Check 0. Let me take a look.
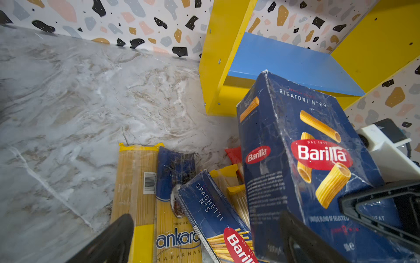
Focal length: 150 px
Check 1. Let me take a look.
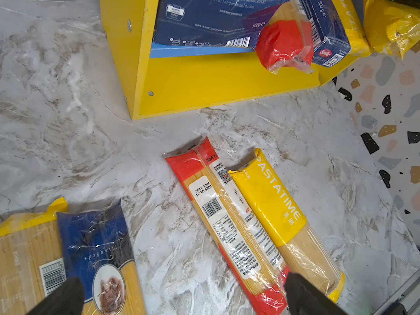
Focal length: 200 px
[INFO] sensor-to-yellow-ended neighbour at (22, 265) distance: 200 mm
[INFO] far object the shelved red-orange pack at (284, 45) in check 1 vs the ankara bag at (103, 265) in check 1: The shelved red-orange pack
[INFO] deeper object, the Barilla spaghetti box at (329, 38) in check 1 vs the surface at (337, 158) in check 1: The surface at (337, 158) in check 1
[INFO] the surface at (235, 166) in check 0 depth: 359 mm
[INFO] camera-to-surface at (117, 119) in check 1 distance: 330 mm
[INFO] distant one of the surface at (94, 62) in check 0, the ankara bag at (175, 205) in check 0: The surface at (94, 62) in check 0
